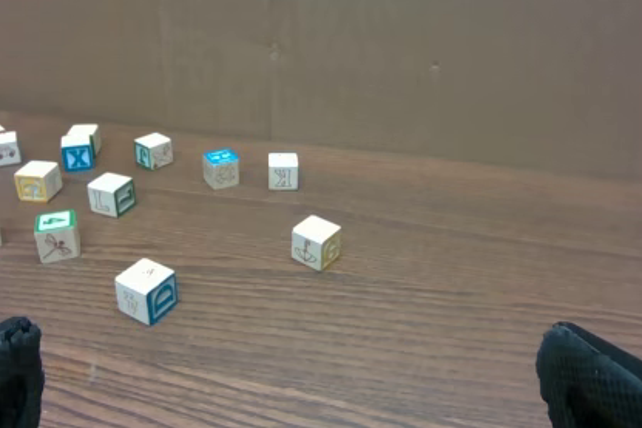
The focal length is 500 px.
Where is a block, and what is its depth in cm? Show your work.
Location: (145, 286)
Opposite edges: (118, 276), (175, 305)
Size in pixels = √((175 − 118)² + (305 − 276)²) = 64 px
Real size ≈ 4.4 cm
Distance = focal length × real size / size in pixels = 500 × 4.4 / 64 = 34.4 cm
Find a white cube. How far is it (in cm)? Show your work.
Location: (314, 234)
Opposite edges: (316, 217), (316, 269)
Size in pixels = 269 − 217 = 52 px
Real size ≈ 4.3 cm
Distance = focal length × real size / size in pixels = 500 × 4.3 / 52 = 41.3 cm
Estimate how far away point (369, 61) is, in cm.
59.1
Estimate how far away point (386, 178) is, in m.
0.564
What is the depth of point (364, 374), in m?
0.316
